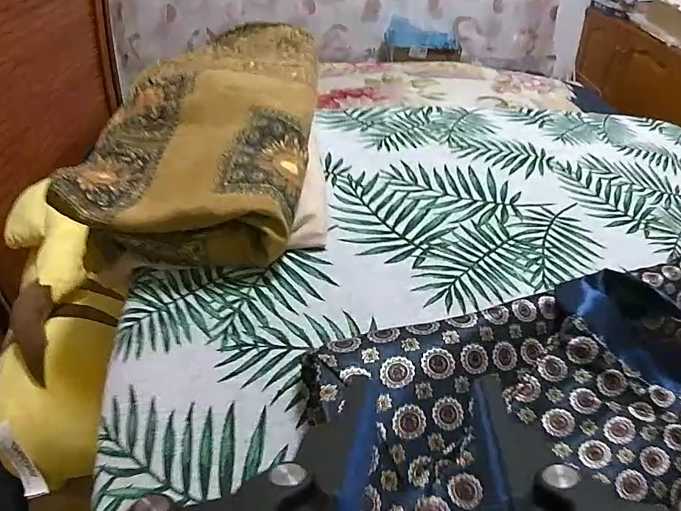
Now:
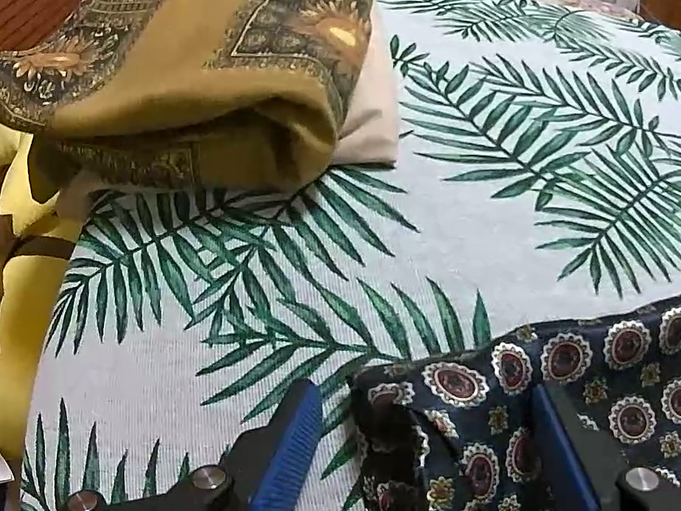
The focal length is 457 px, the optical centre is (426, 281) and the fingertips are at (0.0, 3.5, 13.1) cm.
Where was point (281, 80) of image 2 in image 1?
[255, 201]
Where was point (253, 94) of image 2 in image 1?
[239, 211]
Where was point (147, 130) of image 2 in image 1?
[175, 230]
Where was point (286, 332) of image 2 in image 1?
[264, 342]
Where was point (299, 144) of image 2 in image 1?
[267, 238]
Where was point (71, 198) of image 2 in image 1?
[118, 271]
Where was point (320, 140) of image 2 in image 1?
[279, 235]
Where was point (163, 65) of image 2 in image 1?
[179, 187]
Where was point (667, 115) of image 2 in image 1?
[529, 189]
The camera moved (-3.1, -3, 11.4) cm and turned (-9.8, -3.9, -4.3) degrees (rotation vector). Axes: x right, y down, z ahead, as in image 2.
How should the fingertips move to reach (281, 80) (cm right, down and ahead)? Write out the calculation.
Same point in image 1: (255, 201)
Lens distortion: too large to triangulate
Depth by eye: about 14.1 cm
Right of the camera: about -5.0 cm
Down from the camera: about -6.9 cm
Offset = (right, down, depth) - fingertips = (-5.0, -6.9, 14.1) - (0.0, 3.5, 13.1) = (-5.0, -10.4, 1.0) cm
Between the fingers? no
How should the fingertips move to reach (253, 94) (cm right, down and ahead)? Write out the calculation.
Same point in image 1: (239, 211)
Lens distortion: too large to triangulate
Depth by eye: about 13.8 cm
Right of the camera: about -5.9 cm
Down from the camera: about -6.3 cm
Offset = (right, down, depth) - fingertips = (-5.9, -6.3, 13.8) - (0.0, 3.5, 13.1) = (-5.9, -9.8, 0.7) cm
Between the fingers? no
